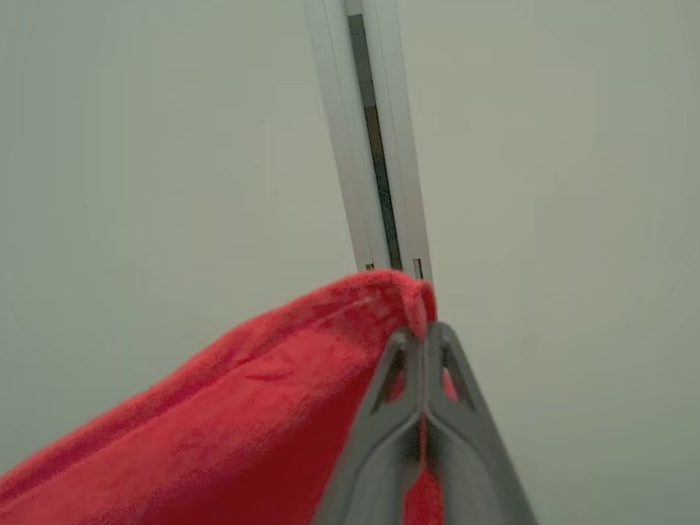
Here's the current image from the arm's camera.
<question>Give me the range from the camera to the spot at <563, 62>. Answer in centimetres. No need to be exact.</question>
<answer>About 45 centimetres from the camera.</answer>
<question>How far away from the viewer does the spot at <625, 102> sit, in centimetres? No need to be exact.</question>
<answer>Roughly 45 centimetres.</answer>
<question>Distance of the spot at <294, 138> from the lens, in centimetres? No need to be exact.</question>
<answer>About 54 centimetres from the camera.</answer>
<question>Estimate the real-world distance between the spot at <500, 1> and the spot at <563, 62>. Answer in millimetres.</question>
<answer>~80 millimetres</answer>
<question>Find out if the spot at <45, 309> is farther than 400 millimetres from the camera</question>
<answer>yes</answer>
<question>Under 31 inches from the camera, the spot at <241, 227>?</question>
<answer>yes</answer>
